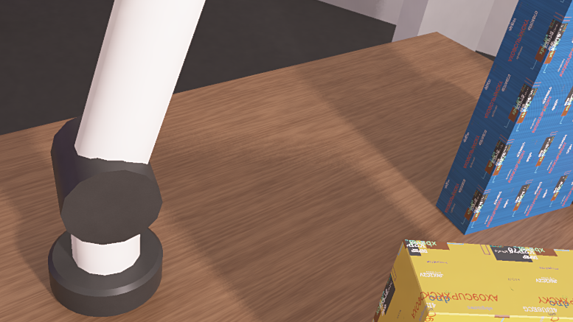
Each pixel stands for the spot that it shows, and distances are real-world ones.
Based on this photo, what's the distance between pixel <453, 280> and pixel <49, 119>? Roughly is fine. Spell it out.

two hundred ten centimetres

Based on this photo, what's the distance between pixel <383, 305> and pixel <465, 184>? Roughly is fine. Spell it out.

twenty-eight centimetres

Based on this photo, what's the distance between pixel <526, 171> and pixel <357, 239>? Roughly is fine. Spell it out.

twenty-one centimetres

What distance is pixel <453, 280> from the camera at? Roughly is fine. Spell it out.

thirty-nine centimetres

